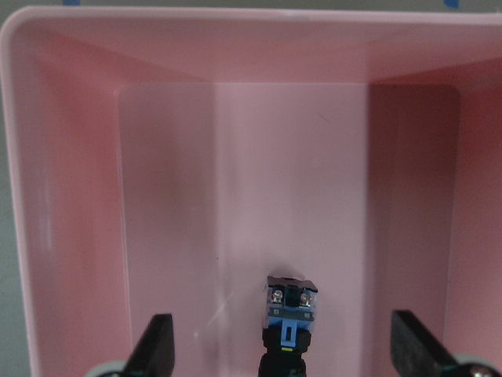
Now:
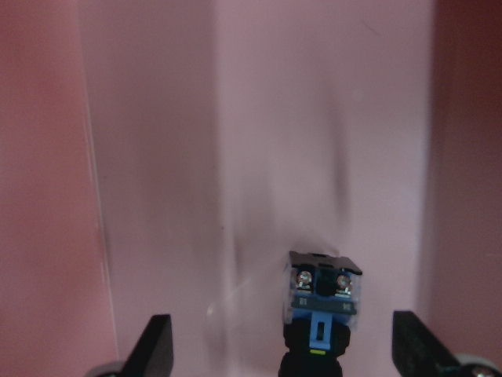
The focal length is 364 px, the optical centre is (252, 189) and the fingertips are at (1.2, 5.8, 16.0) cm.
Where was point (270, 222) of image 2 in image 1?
[253, 255]
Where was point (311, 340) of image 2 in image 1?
[281, 340]
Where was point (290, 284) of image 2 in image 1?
[267, 300]
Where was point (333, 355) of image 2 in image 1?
[298, 351]
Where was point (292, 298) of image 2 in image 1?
[269, 310]
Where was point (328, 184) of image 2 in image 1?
[296, 227]
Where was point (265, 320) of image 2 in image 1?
[248, 331]
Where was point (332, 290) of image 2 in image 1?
[297, 304]
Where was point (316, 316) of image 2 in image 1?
[285, 322]
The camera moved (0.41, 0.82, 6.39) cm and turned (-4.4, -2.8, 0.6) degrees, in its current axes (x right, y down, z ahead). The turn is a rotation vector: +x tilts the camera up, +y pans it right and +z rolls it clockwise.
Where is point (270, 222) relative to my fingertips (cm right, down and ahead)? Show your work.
Same point in image 1: (253, 255)
Lens distortion: small
With the camera's turn undone = (253, 255) rotated by (4.4, 2.8, -0.6) degrees = (271, 226)
Parallax in y = 226 - 222 = 4 px, too small to triangulate
Depth by eye ~ 17.8 cm
Right of the camera = (x - centre x) * depth / focal length = (270 - 252) * 17.8 / 364 = 0.9 cm
Down from the camera = (y - centre y) * depth / focal length = (222 - 189) * 17.8 / 364 = 1.6 cm
From the fingertips = (right, down, depth) - fingertips = (0.9, 1.6, 17.8) - (1.2, 5.8, 16.0) = (-0.3, -4.2, 1.8) cm
Would closing now pinch that exact spot? no
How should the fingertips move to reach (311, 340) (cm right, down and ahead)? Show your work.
Same point in image 1: (281, 340)
Lens distortion: small
With the camera's turn undone = (281, 340) rotated by (4.4, 2.8, -0.6) degrees = (299, 308)
Parallax in y = 308 - 340 = -32 px
Pixels from centre = 308 - 189 = 119 px
Depth = (focal length * move down - pixels from centre * move ahead) / parallax = (364 * 0.82 - 119 * 6.39) / (-32) = (298.48 - 760.41) / (-32) = -461.93 / (-32) = 14.4 cm
Right of the camera = (x - centre x) * depth / focal length = (311 - 252) * 14.4 / 364 = 2.3 cm
Down from the camera = (y - centre y) * depth / focal length = (340 - 189) * 14.4 / 364 = 6.0 cm
From the fingertips = (right, down, depth) - fingertips = (2.3, 6.0, 14.4) - (1.2, 5.8, 16.0) = (1.1, 0.2, -1.6) cm
Would closing now pinch that exact spot? yes
